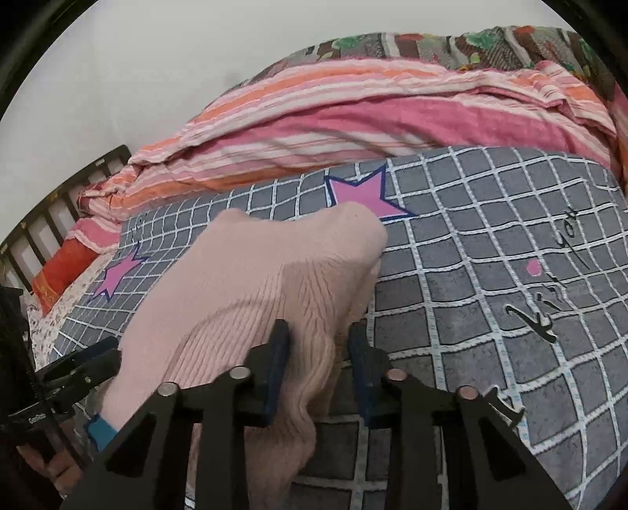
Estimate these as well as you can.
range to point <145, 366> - 4.6 in.
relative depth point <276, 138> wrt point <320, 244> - 6.4 in.
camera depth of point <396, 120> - 10.4 in.
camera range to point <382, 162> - 11.2 in.
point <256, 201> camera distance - 13.7 in.
